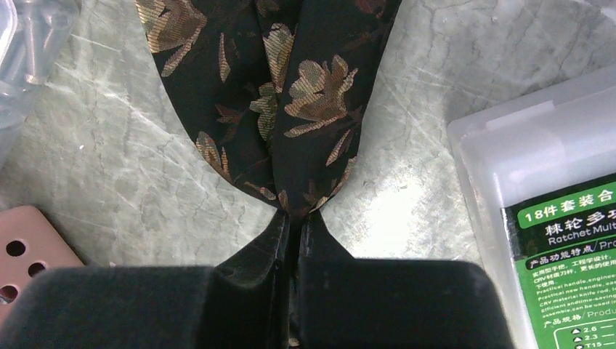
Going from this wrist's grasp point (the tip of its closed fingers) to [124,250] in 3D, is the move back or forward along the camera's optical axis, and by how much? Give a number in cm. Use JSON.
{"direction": "forward", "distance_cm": 2.9}

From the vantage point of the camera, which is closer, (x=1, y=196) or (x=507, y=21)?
(x=507, y=21)

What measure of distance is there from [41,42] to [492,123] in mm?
167

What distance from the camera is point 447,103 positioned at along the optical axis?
12.3cm

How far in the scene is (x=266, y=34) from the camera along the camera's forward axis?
0.113 meters

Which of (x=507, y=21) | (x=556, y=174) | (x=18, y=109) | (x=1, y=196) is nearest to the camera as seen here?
(x=556, y=174)

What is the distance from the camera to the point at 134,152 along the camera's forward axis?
0.489 ft

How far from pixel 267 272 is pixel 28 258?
15.8 centimetres

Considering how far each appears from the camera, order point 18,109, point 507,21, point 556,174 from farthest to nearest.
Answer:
1. point 18,109
2. point 507,21
3. point 556,174

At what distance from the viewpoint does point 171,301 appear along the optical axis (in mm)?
31

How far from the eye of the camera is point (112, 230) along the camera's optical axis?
0.173m

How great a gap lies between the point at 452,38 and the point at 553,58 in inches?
1.44

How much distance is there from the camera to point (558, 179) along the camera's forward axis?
0.088 m

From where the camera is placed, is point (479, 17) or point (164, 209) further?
point (164, 209)

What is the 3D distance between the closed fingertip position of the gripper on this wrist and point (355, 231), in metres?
0.029

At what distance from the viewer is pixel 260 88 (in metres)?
0.124

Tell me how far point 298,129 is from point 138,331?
0.309ft

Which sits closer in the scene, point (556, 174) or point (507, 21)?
point (556, 174)

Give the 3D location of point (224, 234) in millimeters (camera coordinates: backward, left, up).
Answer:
(-165, 47, -32)

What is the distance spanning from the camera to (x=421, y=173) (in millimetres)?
137

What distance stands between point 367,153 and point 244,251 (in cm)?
7.0

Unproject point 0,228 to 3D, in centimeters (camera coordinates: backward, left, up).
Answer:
(-14.9, 15.0, -2.7)

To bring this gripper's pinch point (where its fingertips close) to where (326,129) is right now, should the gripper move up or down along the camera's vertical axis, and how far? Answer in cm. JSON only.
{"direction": "up", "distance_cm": 3.5}

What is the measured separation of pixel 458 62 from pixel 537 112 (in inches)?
1.30

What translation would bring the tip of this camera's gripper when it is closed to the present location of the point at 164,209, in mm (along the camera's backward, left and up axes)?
(-13, 71, 0)

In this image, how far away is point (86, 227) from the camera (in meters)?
0.174

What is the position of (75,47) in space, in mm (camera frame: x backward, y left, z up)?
(-130, 100, 52)
